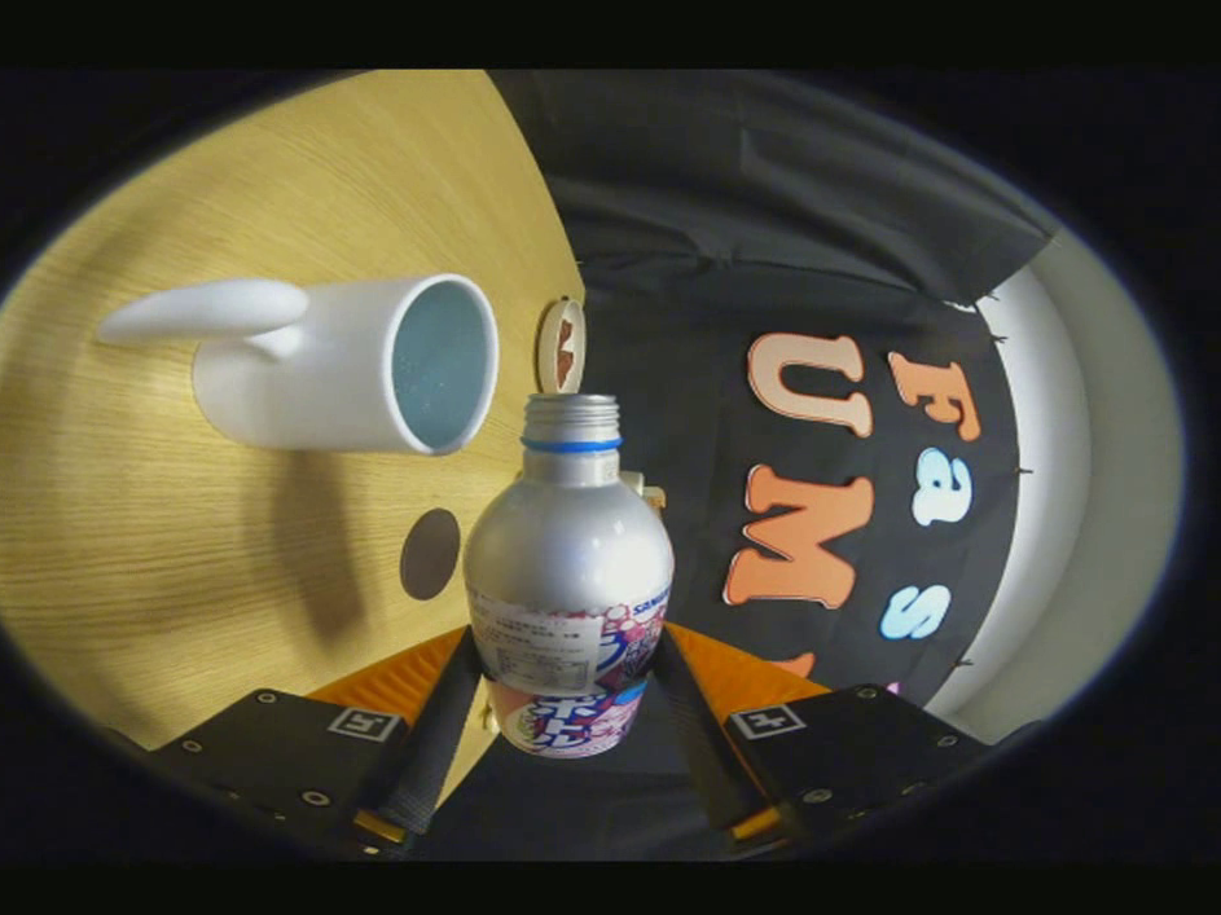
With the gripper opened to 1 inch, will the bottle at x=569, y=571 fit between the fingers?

Nope

